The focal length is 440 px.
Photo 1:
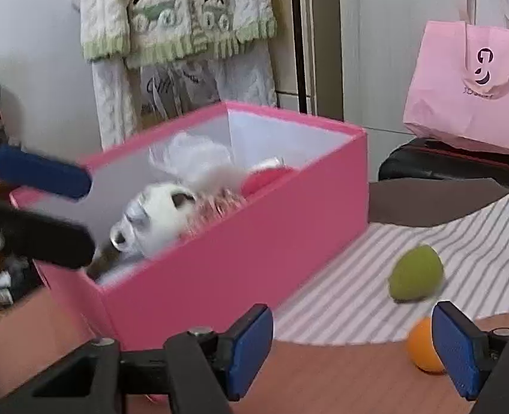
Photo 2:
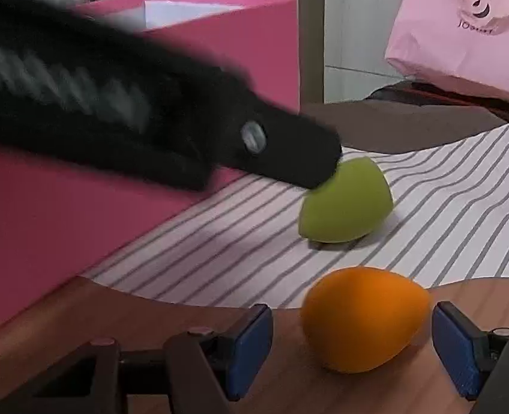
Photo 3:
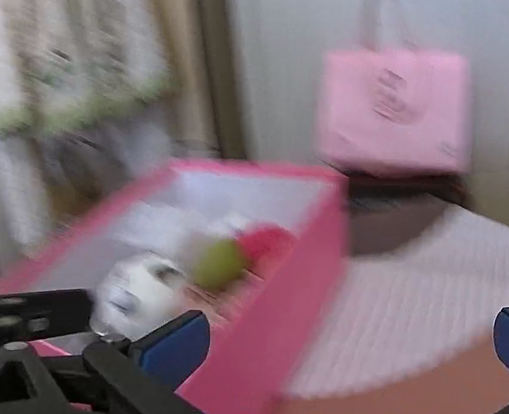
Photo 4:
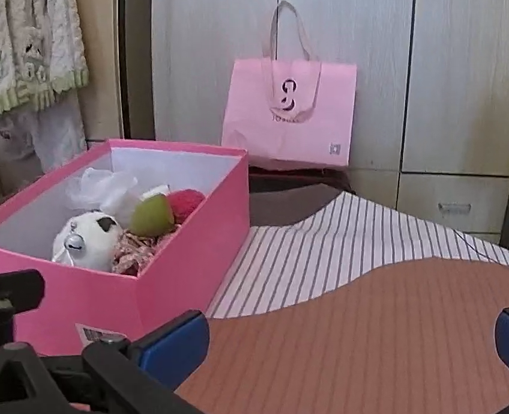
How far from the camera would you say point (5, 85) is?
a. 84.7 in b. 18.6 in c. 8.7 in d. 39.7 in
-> d. 39.7 in
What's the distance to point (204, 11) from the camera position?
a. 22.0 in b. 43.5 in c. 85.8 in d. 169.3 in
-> b. 43.5 in
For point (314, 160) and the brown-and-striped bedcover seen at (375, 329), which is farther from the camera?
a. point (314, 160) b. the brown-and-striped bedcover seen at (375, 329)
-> a. point (314, 160)
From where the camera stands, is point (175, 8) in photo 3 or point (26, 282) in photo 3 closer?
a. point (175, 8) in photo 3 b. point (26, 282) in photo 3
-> b. point (26, 282) in photo 3
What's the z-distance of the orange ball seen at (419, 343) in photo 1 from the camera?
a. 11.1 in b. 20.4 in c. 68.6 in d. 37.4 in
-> a. 11.1 in
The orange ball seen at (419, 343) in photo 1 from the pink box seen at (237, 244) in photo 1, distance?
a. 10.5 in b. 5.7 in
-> b. 5.7 in
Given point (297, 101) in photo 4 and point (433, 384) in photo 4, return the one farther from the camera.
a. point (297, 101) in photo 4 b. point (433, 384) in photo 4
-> a. point (297, 101) in photo 4
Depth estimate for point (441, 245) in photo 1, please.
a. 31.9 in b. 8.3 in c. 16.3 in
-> c. 16.3 in
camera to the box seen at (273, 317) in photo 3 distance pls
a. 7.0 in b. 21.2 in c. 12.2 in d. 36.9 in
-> c. 12.2 in
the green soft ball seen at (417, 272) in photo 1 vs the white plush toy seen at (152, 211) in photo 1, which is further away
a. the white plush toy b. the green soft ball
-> a. the white plush toy
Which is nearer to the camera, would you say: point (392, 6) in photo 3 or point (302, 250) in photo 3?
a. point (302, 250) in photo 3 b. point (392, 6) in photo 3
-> a. point (302, 250) in photo 3
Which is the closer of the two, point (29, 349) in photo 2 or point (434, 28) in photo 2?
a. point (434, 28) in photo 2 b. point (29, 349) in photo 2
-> b. point (29, 349) in photo 2
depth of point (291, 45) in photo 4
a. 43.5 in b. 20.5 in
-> a. 43.5 in
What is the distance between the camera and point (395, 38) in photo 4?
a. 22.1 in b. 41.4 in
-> b. 41.4 in
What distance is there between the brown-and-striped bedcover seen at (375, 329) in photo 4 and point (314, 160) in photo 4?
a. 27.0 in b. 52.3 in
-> a. 27.0 in
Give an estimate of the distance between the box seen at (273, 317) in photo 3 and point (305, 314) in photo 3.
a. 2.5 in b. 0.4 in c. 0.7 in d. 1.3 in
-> a. 2.5 in
